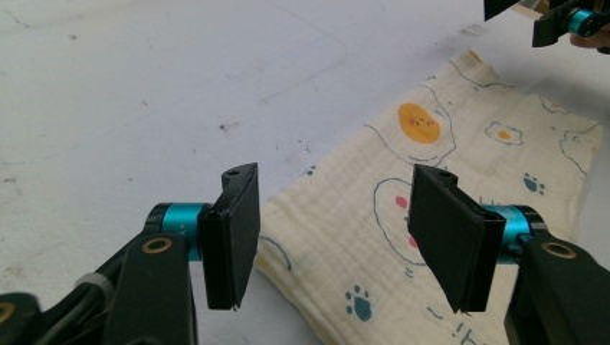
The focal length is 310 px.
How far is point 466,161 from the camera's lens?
229mm

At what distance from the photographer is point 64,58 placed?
0.751 feet

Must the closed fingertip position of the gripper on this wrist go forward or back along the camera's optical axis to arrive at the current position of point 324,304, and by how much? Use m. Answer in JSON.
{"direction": "forward", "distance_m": 0.030}

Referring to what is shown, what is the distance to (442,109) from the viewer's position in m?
0.252

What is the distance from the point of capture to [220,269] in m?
0.073

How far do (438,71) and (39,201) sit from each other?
30.1 centimetres

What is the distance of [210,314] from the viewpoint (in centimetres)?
13.7

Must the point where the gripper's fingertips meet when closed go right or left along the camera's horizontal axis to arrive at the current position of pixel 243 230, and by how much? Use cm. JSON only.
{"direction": "left", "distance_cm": 2.6}

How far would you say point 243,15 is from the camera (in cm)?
31.6

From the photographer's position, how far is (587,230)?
0.208m

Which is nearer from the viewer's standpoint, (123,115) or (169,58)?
(123,115)

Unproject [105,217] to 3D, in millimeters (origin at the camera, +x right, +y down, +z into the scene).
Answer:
(-101, 23, 157)

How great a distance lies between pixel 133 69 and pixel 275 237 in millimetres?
179

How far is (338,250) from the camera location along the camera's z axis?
15.9 cm

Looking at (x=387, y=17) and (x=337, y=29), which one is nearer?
(x=337, y=29)

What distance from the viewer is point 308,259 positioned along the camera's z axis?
14.9 centimetres

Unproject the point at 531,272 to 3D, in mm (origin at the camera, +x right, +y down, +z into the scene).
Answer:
(46, 20, 63)

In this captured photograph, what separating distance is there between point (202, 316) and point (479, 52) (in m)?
0.381

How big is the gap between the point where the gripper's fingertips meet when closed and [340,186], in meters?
0.069

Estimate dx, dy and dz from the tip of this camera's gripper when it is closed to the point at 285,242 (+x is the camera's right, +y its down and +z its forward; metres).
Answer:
(-0.019, 0.026, 0.036)

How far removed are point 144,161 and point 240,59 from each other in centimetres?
12.8

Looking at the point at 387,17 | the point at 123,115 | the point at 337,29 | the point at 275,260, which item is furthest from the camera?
the point at 387,17

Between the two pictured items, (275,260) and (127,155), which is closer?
(275,260)

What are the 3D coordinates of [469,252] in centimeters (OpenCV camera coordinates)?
(3.8, 1.9, 7.3)

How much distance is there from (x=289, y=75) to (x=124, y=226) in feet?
0.558

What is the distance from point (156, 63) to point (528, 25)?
48.8 centimetres

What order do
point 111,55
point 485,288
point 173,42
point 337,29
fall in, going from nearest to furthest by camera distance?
point 485,288
point 111,55
point 173,42
point 337,29
